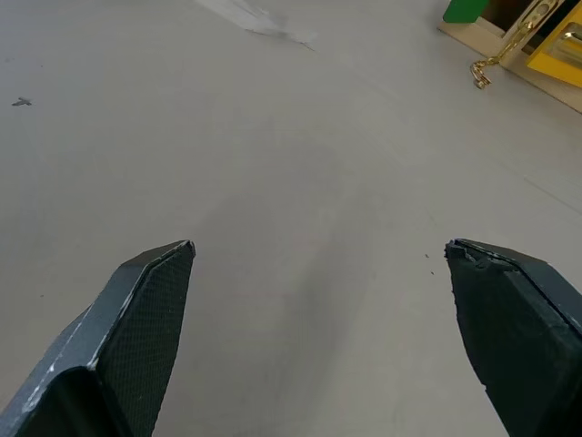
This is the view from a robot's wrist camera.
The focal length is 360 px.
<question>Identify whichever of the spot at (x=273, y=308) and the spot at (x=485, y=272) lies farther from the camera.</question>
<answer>The spot at (x=273, y=308) is further away.</answer>
